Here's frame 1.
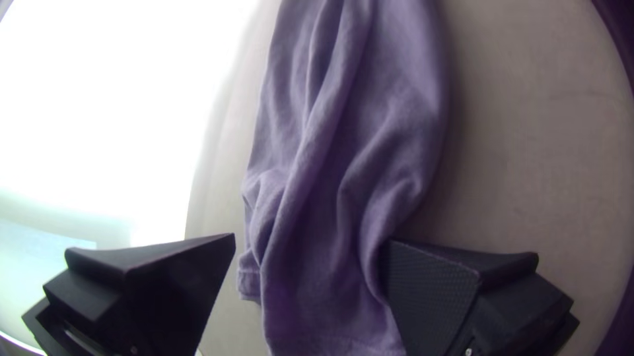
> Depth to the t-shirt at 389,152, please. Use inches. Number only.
4.0
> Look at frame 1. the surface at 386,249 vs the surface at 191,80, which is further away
surface at 191,80
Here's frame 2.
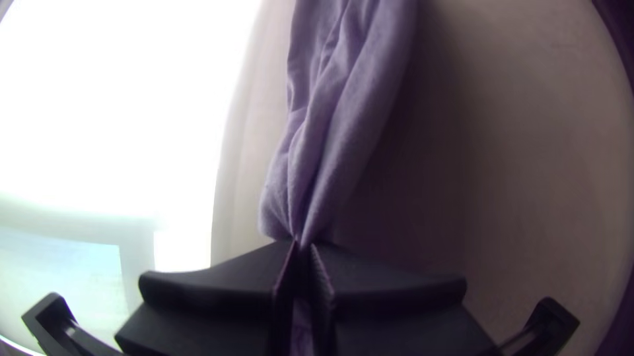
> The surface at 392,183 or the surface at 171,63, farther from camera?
surface at 171,63
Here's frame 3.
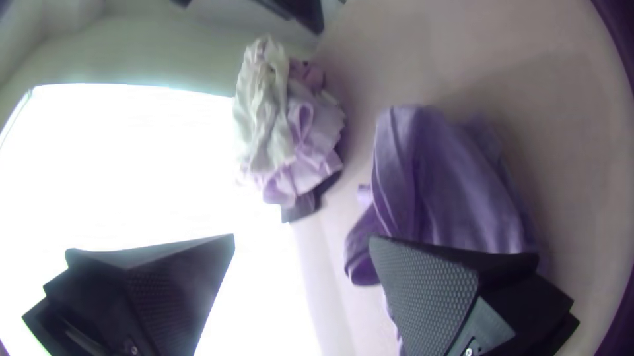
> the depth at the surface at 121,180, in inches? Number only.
20.2
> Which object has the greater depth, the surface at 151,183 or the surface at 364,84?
surface at 151,183
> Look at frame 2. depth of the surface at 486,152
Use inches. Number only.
4.0
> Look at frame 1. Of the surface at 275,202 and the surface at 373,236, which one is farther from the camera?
surface at 275,202
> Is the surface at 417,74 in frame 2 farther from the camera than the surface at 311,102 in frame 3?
no
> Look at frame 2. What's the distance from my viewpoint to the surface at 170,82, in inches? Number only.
18.9
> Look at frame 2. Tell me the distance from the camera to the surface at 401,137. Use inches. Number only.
5.9
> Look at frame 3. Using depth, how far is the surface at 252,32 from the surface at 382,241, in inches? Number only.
68.1
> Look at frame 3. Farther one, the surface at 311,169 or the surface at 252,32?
surface at 252,32
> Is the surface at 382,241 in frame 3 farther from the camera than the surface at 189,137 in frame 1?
no
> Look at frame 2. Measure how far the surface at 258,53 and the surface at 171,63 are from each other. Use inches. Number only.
11.6
